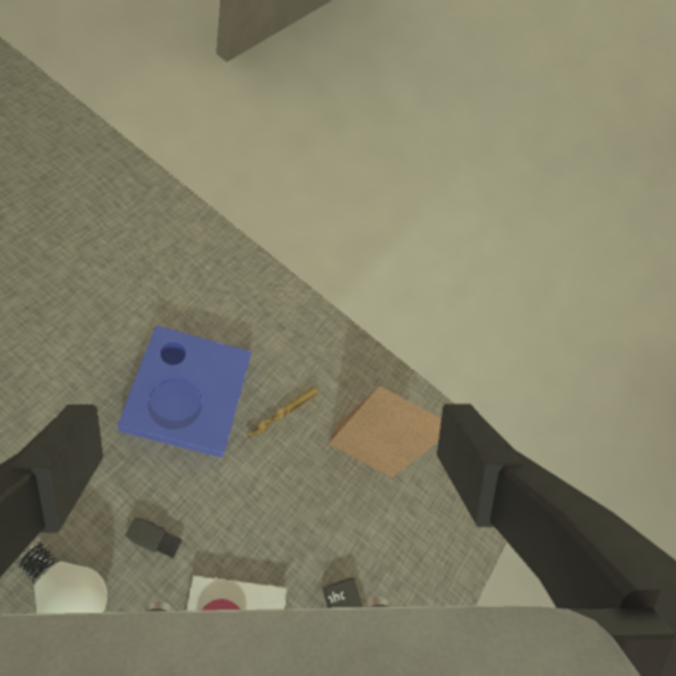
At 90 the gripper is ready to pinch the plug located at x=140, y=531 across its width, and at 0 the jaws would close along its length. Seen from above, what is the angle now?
approx. 23°
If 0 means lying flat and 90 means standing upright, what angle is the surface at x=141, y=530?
approx. 3°
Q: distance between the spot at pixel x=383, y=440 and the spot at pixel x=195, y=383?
approx. 13.7 cm
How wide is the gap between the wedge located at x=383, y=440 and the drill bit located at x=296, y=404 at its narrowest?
approx. 2.7 cm
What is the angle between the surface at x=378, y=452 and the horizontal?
approx. 78°
